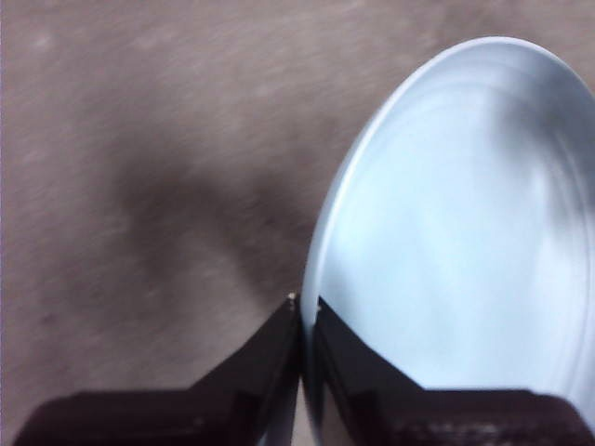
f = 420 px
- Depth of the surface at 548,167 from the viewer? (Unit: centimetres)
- Roughly 20.9 centimetres from the viewpoint.
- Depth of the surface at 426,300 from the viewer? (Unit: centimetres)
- Roughly 17.5 centimetres from the viewpoint.
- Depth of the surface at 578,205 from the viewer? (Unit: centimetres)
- Roughly 22.0 centimetres from the viewpoint.
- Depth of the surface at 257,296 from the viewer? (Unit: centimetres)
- Roughly 27.5 centimetres from the viewpoint.
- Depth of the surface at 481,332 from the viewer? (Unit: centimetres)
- Roughly 19.0 centimetres from the viewpoint.
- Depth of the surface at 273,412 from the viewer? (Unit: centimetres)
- Roughly 8.5 centimetres from the viewpoint.
